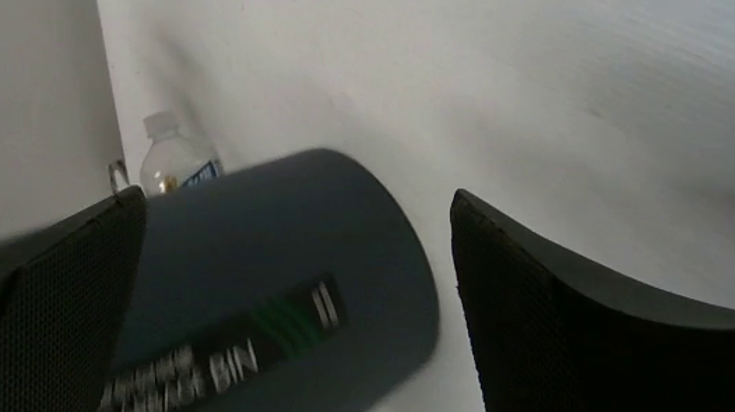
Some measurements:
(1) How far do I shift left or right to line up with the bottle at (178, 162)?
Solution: Left by 0.123 m
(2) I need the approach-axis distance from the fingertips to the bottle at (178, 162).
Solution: Approximately 0.213 m
